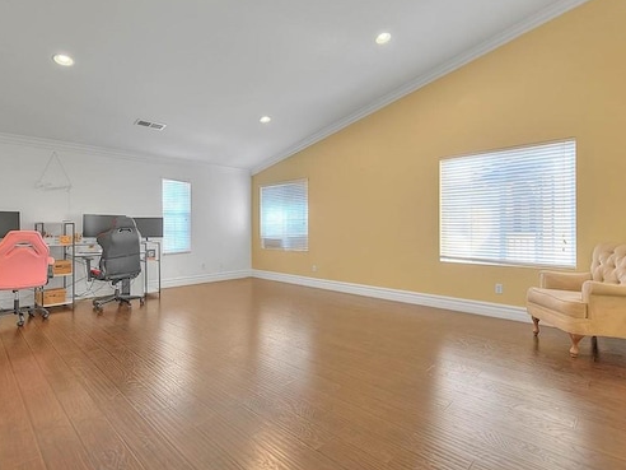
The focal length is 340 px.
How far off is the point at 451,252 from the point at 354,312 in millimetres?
1602

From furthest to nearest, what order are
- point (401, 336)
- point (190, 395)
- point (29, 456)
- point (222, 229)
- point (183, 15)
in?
point (222, 229) > point (401, 336) > point (183, 15) > point (190, 395) > point (29, 456)

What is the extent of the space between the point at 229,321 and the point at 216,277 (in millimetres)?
3308

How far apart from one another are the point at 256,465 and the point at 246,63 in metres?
3.91

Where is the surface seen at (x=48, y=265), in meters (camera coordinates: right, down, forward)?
(-3.55, 0.41, 4.44)

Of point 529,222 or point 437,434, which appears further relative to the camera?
point 529,222

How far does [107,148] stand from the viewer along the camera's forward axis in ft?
18.7

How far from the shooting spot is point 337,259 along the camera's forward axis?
622cm

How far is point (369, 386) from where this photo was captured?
2.50 metres

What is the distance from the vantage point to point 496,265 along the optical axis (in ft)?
14.7

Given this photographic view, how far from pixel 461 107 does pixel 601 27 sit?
152 cm

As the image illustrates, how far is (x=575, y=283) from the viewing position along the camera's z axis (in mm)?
3719

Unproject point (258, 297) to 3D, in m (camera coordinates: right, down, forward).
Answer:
(-0.91, 1.03, 5.66)

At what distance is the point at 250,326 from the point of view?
4.01 metres

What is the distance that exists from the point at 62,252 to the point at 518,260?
6518mm

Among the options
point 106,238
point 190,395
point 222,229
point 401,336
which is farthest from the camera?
point 222,229

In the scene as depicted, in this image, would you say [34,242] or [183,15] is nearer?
[183,15]

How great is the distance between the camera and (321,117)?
5.80 meters

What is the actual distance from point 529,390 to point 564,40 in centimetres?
383

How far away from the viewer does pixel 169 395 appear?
7.62 feet

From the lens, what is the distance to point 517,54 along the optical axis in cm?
423

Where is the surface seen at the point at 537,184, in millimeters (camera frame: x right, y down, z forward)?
(2677, -616, 4174)

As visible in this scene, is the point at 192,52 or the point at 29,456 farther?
the point at 192,52
